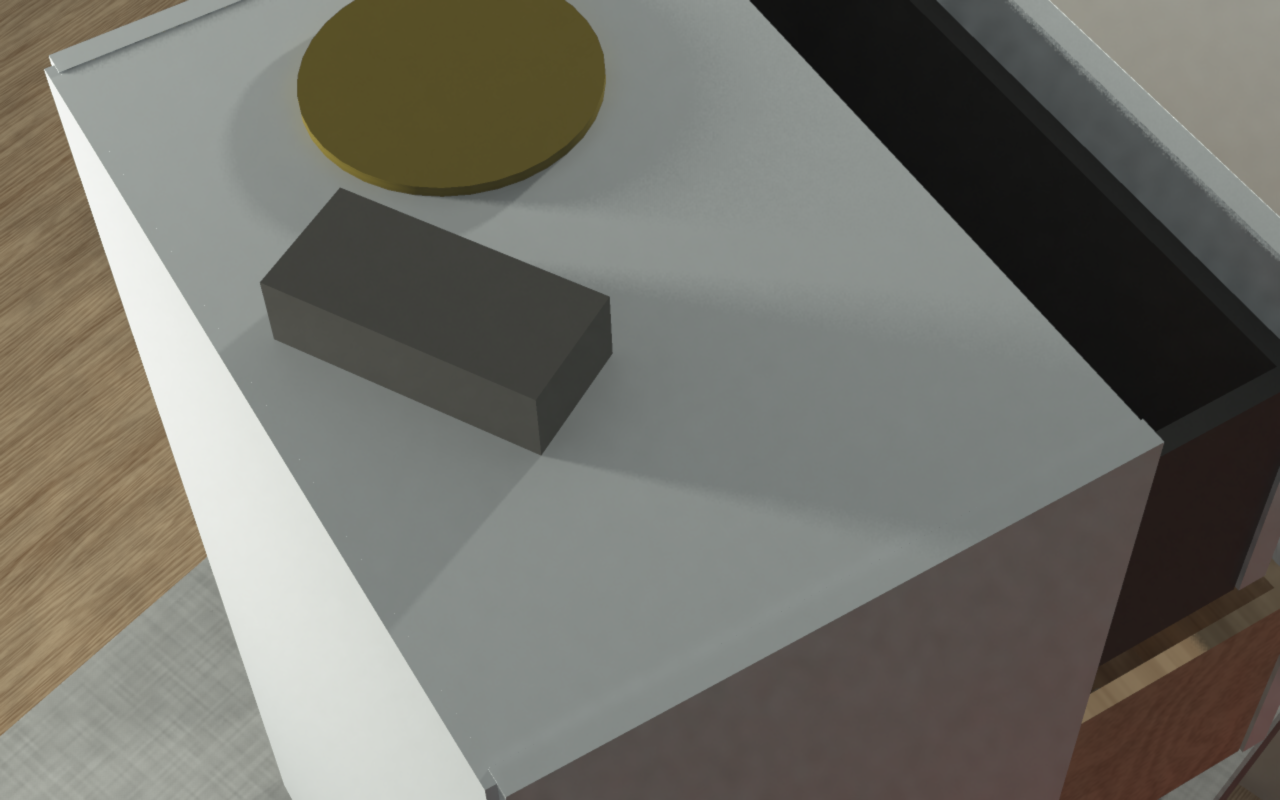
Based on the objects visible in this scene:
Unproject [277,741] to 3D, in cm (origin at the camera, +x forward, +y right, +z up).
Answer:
(101.3, -17.3, -16.3)

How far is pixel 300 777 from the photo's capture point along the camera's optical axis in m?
0.987

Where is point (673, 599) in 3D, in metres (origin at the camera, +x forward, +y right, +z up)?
(0.564, 0.009, -0.053)

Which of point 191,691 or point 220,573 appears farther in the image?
point 191,691

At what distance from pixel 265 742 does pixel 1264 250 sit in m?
0.638

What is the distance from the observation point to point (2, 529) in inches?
83.18

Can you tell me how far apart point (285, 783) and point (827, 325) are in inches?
22.07

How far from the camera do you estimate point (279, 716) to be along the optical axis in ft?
3.107

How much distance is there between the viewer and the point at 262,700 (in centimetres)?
98.9

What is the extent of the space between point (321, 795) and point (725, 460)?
0.409 meters

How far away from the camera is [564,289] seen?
59.6 cm

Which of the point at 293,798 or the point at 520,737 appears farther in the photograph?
the point at 293,798

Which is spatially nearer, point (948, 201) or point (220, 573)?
point (948, 201)

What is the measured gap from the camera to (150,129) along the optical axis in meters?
0.674

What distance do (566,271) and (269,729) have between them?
465mm

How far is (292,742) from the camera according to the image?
37.22 inches

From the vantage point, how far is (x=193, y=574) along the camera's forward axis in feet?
3.841
